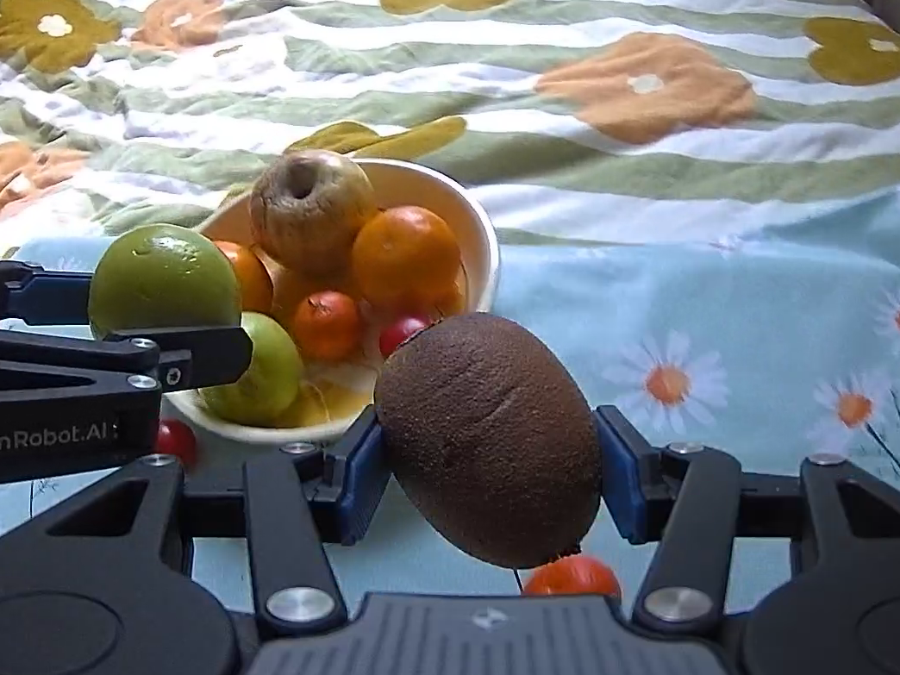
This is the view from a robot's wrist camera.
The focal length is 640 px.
Operator: I'm wondering whether the tangerine at (x=404, y=255) is less wide than 30 millimetres. True or false?
Robot: false
Operator: Does the brown kiwi at (x=490, y=438) measure less than 90 millimetres from side to side? True or false?
Robot: true
Operator: In terms of depth, which comes first from the camera: the light blue daisy-print cloth at (x=835, y=329) or the brown kiwi at (x=490, y=438)?
Robot: the brown kiwi
